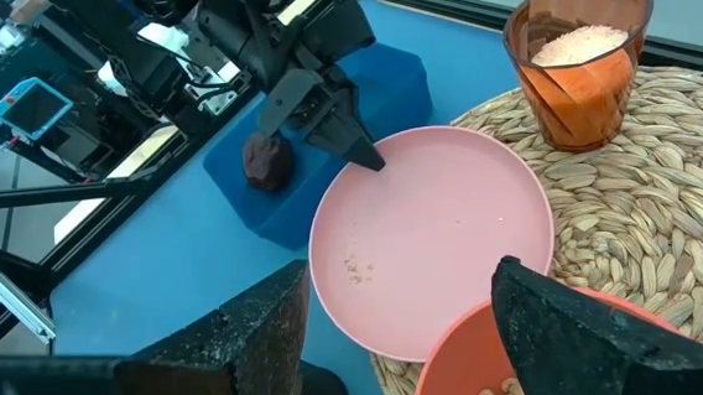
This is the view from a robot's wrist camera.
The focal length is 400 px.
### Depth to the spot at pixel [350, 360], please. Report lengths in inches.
About 13.6 in.

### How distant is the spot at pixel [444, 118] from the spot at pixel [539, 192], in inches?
Close to 6.7 in.

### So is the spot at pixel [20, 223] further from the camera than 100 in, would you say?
Yes.

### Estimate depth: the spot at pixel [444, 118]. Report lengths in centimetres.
44.3 cm.

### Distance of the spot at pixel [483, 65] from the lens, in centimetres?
Roughly 45.9 cm.

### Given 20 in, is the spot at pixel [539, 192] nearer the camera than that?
Yes.

